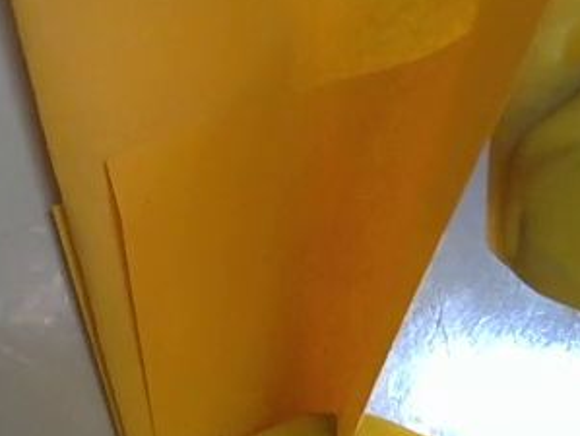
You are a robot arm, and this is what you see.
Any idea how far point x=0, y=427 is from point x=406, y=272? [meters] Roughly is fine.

0.05 meters

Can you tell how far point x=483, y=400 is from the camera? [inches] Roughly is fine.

6 inches

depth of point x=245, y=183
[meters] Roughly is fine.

0.09 meters

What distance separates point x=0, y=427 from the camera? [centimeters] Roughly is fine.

7 centimeters

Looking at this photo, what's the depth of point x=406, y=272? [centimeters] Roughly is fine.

10 centimeters

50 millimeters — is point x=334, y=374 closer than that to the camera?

No

